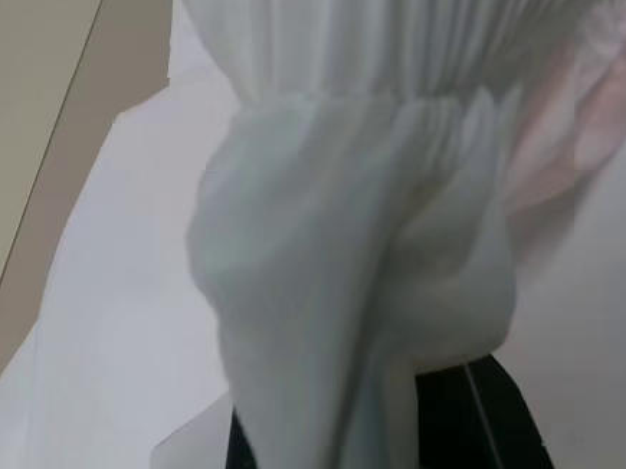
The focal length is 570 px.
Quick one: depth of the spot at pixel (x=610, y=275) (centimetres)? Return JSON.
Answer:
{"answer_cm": 14.5}
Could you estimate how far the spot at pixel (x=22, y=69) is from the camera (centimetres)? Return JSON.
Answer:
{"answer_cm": 30.8}
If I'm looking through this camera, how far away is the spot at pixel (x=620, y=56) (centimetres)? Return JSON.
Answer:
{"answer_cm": 10.0}
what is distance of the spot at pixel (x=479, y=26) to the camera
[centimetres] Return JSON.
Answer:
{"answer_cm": 6.0}
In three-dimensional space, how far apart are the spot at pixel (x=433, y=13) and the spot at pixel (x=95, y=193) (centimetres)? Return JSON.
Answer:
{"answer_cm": 19.7}
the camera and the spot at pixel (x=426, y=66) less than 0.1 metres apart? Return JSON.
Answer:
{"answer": true}
